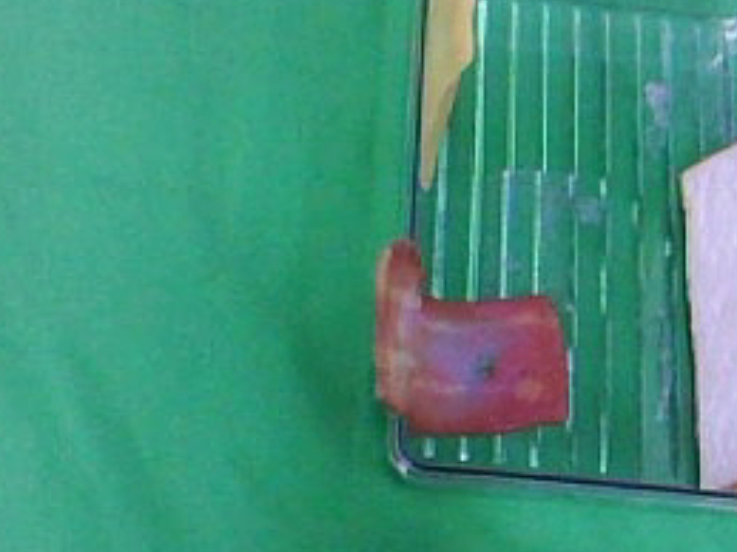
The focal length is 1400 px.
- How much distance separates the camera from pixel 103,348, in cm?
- Estimated at 42.3 cm.
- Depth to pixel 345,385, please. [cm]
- Somewhere near 42.7 cm.
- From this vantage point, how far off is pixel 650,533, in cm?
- About 42.6 cm from the camera.
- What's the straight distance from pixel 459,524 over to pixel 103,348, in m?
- Estimated: 0.118 m.
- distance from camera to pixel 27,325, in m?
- That's 0.422 m.
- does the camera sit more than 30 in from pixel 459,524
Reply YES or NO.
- NO.
